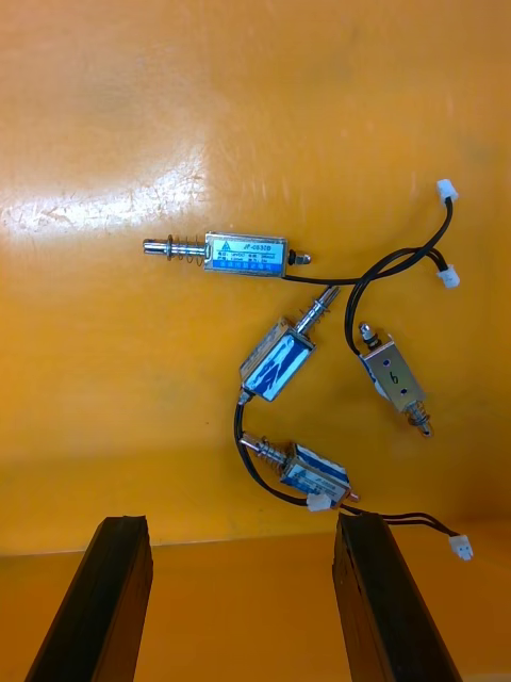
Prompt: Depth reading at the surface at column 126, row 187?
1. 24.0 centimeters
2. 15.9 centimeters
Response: 2

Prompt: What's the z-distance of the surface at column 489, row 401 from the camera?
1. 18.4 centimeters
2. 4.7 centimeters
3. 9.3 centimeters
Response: 1

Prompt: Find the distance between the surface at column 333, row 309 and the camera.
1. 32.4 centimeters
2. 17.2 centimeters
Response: 2

